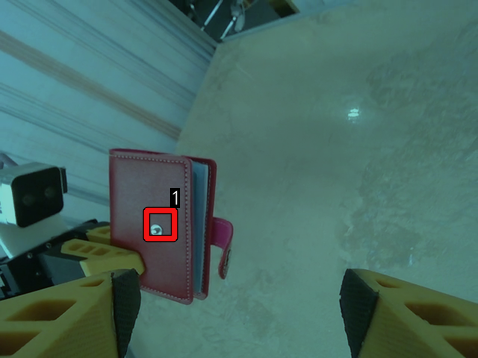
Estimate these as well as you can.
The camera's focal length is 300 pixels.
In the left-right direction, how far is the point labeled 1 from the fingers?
Left by 5.3 cm.
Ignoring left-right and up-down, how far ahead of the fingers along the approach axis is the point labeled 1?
9.3 cm.
